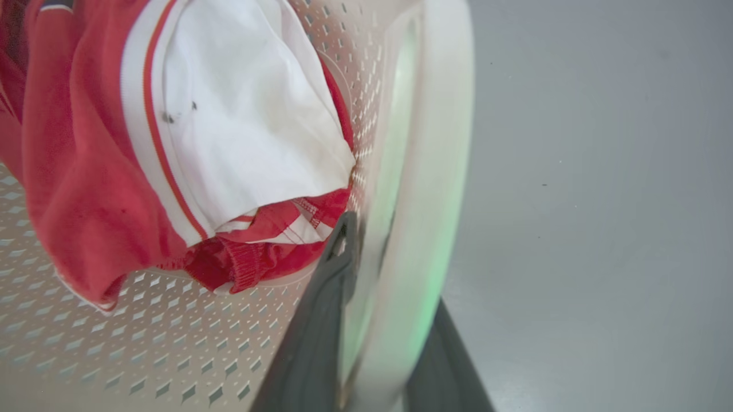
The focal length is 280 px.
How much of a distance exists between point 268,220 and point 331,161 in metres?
0.052

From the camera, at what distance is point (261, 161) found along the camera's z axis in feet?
0.506

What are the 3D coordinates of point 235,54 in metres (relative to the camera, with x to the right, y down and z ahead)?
(-0.068, -0.079, 0.149)

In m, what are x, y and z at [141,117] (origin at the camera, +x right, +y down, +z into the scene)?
(-0.109, -0.042, 0.136)

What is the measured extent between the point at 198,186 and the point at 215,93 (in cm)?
5.0

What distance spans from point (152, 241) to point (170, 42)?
99 mm

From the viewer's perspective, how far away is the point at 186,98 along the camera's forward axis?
14.4 centimetres

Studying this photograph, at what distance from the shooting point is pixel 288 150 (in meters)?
0.157

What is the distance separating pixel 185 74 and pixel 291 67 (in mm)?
54

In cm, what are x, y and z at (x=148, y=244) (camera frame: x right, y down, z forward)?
(-10.5, 2.0, 13.6)

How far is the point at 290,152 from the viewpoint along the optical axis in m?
0.157

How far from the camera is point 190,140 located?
0.147 m

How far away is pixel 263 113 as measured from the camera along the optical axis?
154 mm

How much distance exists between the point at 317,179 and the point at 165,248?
0.086m

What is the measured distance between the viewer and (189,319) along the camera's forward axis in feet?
0.592

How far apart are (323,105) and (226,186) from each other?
71 mm

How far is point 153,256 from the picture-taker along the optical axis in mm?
138

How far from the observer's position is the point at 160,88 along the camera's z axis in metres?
0.139
